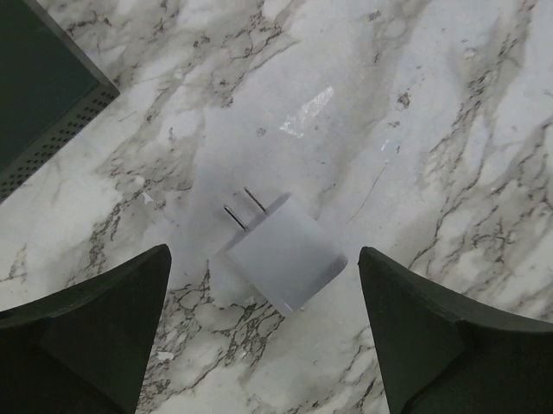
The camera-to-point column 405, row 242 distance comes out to 18.5 cm.
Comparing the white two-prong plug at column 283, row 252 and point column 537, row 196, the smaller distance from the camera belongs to the white two-prong plug at column 283, row 252.
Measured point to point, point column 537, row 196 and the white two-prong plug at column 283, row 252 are 14.9 cm apart.
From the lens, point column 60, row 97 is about 13.6 cm away.
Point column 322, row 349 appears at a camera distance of 19.1 cm.
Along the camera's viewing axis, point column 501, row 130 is 18.0 cm out.
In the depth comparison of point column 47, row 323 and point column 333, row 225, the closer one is point column 47, row 323.
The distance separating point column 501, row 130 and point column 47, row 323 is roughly 21.2 cm.
